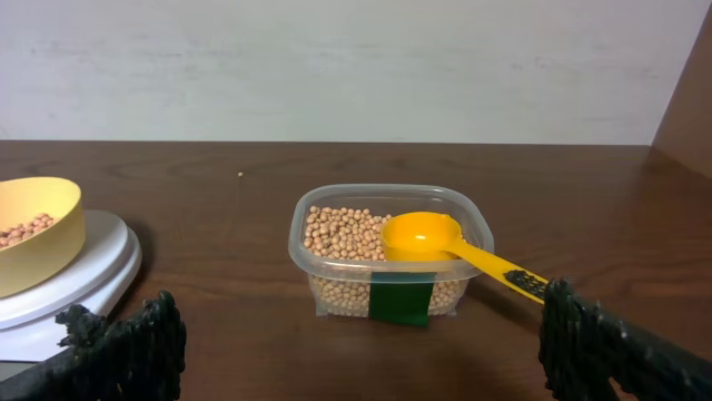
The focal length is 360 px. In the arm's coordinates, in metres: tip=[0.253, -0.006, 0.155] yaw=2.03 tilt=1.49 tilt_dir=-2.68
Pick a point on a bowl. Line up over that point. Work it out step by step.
Bowl: pixel (38, 256)
Spot straight below the gripper: below the image
Error right in the image: about -0.229 m
Error up in the image: about 0.138 m
Image right, in the arm's axes = (cos(yaw), sin(yaw)) = (cos(2.03), sin(2.03)) = (-0.443, 0.896)
Image up, in the arm's axes = (-sin(yaw), cos(yaw)) = (-0.896, -0.443)
Move = error right * image right + error up * image up = -0.229 * (-0.443, 0.896) + 0.138 * (-0.896, -0.443) = (-0.022, -0.266) m
Goal = tip + move = (0.253, -0.006) + (-0.022, -0.266) = (0.231, -0.272) m
Distance to move = sqrt((-0.022)^2 + (-0.266)^2) = 0.267 m
Lined up to begin with (within 0.02 m)? 0.267 >= 0.02, so no
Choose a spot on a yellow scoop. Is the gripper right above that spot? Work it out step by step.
Yellow scoop: pixel (421, 234)
Spot straight below the gripper: below the image
Error right in the image: about 0.056 m
Error up in the image: about 0.180 m
Image right, in the arm's axes = (cos(yaw), sin(yaw)) = (cos(2.03), sin(2.03)) = (-0.443, 0.896)
Image up, in the arm's axes = (-sin(yaw), cos(yaw)) = (-0.896, -0.443)
Move = error right * image right + error up * image up = 0.056 * (-0.443, 0.896) + 0.180 * (-0.896, -0.443) = (-0.186, -0.030) m
Goal = tip + move = (0.253, -0.006) + (-0.186, -0.030) = (0.067, -0.036) m
Distance to move = sqrt((-0.186)^2 + (-0.030)^2) = 0.188 m
Lined up (within 0.02 m)? 0.188 >= 0.02, so no
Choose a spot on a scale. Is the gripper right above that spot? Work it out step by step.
Scale: pixel (92, 282)
Spot straight below the gripper: below the image
Error right in the image: about -0.207 m
Error up in the image: about 0.148 m
Image right, in the arm's axes = (cos(yaw), sin(yaw)) = (cos(2.03), sin(2.03)) = (-0.443, 0.896)
Image up, in the arm's axes = (-sin(yaw), cos(yaw)) = (-0.896, -0.443)
Move = error right * image right + error up * image up = -0.207 * (-0.443, 0.896) + 0.148 * (-0.896, -0.443) = (-0.041, -0.251) m
Goal = tip + move = (0.253, -0.006) + (-0.041, -0.251) = (0.212, -0.257) m
Distance to move = sqrt((-0.041)^2 + (-0.251)^2) = 0.254 m
Lined up (within 0.02 m)? 0.254 >= 0.02, so no
